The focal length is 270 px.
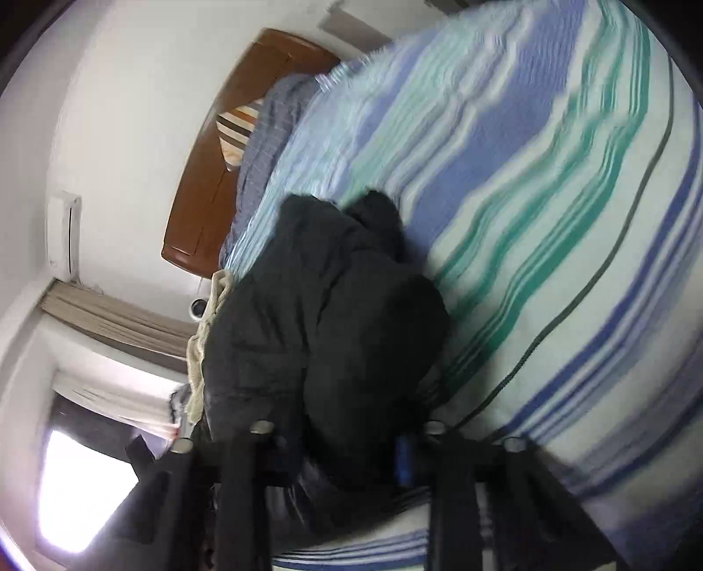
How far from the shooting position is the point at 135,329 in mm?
1887

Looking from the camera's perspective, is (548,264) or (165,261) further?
(165,261)

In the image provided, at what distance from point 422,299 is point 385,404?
0.131 ft

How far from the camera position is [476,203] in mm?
106

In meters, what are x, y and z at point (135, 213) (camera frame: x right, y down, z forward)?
(-1.628, -0.678, 1.509)

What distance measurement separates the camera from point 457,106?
136mm

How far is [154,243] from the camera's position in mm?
1705

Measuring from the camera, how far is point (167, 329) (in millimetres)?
2096

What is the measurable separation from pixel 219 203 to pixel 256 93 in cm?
76.5

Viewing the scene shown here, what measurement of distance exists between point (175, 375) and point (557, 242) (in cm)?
262.7

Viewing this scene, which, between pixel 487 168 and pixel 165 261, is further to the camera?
pixel 165 261

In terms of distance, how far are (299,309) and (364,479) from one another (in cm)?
7.9

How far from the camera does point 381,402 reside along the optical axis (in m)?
0.09

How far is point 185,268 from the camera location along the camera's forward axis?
5.972ft

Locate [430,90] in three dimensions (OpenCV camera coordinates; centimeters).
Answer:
(7.0, -18.0, 16.9)

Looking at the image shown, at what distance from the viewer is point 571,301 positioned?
0.06m

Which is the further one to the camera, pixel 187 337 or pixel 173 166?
pixel 187 337
